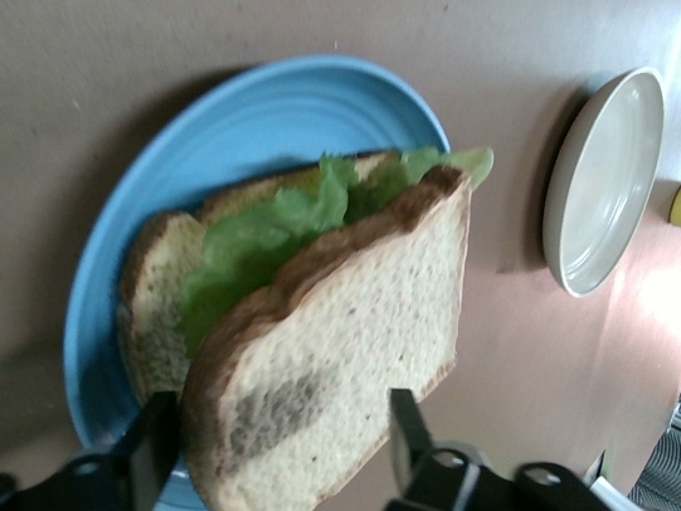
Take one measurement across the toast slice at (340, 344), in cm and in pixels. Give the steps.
Physical size: about 14.3 cm
Edge pixels: (196, 488), (469, 216)
Size in the image = sqrt((469 - 196)^2 + (488 - 216)^2) = 385 px
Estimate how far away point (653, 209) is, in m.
0.618
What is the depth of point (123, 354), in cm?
17.4
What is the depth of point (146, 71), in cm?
16.5
